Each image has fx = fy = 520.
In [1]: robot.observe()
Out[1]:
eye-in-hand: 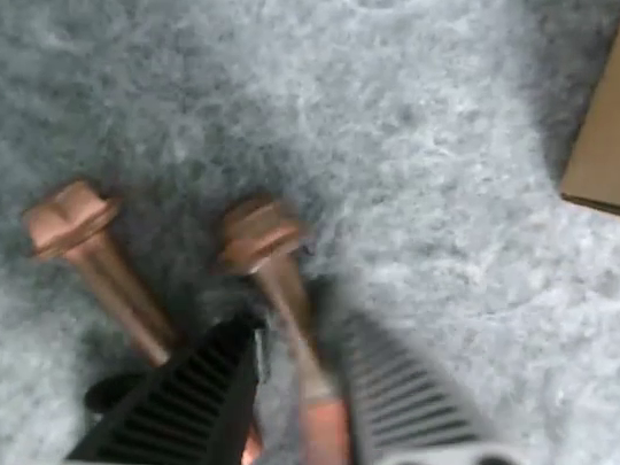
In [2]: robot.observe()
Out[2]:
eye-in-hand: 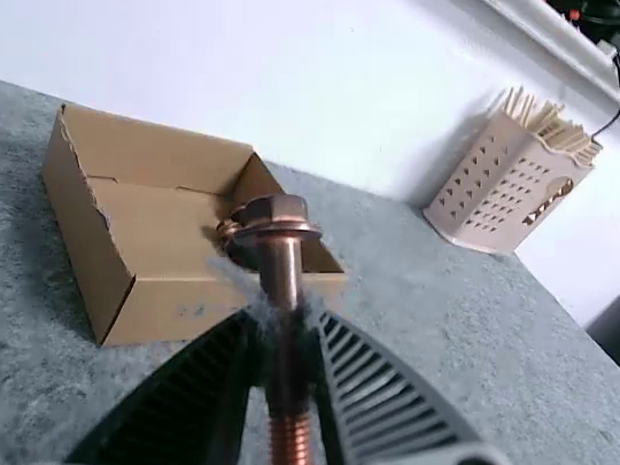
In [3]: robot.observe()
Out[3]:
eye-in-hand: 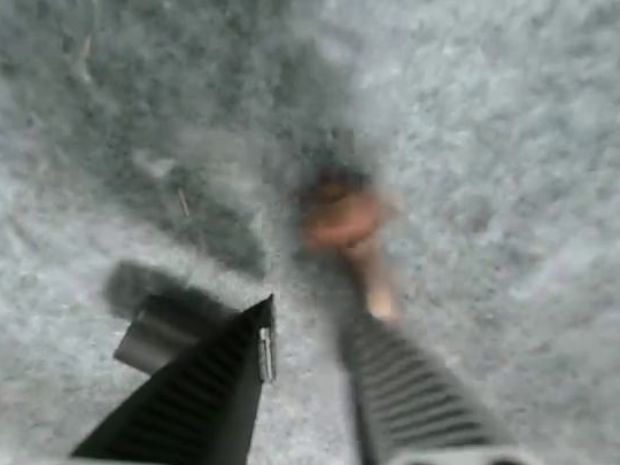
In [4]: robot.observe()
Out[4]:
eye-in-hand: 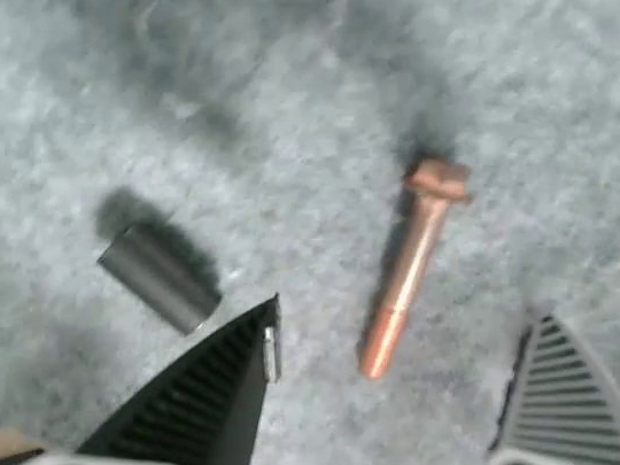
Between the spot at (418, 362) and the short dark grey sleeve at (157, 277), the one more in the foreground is the short dark grey sleeve at (157, 277).
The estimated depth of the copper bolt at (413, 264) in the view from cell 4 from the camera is 15.4 cm.
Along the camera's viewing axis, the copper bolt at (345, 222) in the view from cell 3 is 11.8 cm out.
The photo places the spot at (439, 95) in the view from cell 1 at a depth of 11.6 cm.
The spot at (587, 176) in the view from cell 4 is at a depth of 15.9 cm.
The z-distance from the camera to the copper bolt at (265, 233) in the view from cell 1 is 10.5 cm.
